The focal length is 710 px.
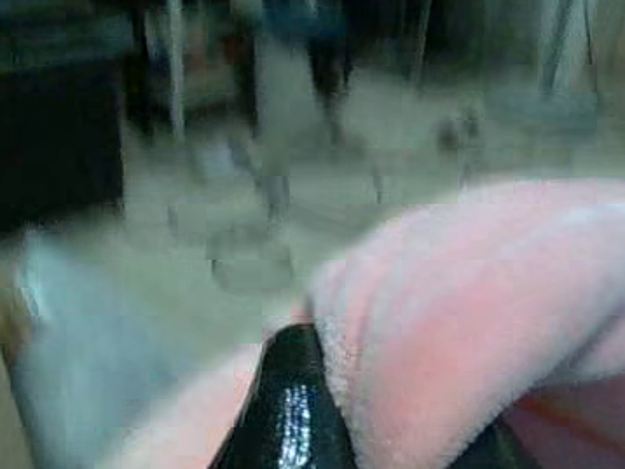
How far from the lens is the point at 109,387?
42.6 cm

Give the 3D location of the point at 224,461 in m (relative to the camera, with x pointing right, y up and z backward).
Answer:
(-0.008, -0.021, -0.066)

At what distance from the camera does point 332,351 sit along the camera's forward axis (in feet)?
0.25

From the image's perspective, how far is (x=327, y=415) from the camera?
2.63 inches

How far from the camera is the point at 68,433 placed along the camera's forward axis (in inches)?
15.17

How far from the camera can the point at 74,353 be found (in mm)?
447

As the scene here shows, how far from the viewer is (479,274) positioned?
73 mm

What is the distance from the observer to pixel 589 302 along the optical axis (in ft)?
0.23

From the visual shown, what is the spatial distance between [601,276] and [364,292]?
0.03 metres

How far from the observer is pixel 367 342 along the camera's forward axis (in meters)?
0.07

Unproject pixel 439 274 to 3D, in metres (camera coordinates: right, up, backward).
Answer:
(0.013, -0.004, -0.075)

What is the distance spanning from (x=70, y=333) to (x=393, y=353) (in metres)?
0.43

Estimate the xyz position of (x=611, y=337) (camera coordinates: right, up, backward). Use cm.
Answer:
(3.1, -1.1, -7.4)

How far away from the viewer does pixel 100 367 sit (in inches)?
17.30
